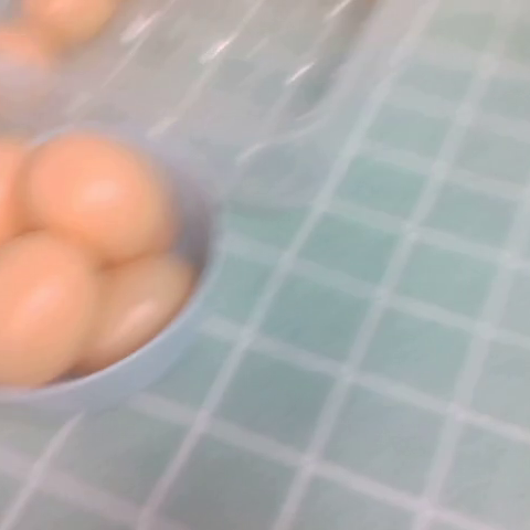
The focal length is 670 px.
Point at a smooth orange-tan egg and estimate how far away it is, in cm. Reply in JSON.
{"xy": [46, 278], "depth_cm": 21.9}
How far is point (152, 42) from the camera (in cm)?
38.5
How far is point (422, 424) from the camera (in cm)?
26.5
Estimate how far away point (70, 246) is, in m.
0.23
